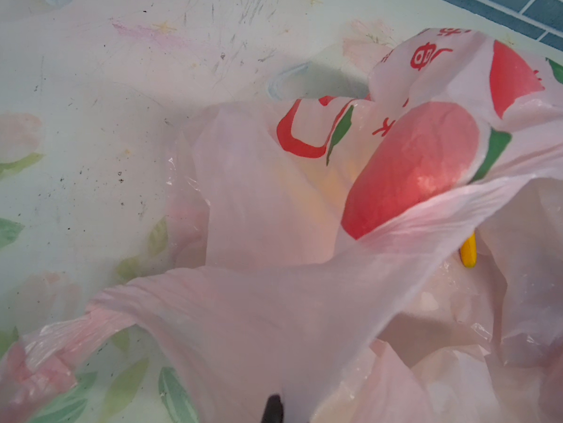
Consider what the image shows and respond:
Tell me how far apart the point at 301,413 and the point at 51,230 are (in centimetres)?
23.7

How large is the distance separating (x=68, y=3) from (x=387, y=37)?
0.373 metres

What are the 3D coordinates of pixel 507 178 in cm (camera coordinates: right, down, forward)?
(8.4, -1.1, 11.7)

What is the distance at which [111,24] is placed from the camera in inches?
12.89

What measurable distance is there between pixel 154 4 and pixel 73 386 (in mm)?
349

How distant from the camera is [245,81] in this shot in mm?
341

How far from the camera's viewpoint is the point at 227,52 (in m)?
0.352

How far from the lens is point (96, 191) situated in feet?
0.836

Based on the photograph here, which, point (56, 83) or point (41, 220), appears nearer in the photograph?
point (41, 220)

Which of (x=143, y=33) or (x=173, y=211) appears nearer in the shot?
(x=173, y=211)

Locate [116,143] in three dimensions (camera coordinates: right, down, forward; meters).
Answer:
(-0.143, -0.054, 0.276)

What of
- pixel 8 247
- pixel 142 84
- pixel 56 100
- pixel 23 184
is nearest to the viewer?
pixel 8 247

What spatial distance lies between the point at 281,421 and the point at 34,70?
13.54 inches

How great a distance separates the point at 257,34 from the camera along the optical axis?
37.5 centimetres

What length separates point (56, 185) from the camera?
0.249m

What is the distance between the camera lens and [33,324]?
20.8 cm

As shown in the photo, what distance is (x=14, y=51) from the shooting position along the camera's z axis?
28.8 centimetres
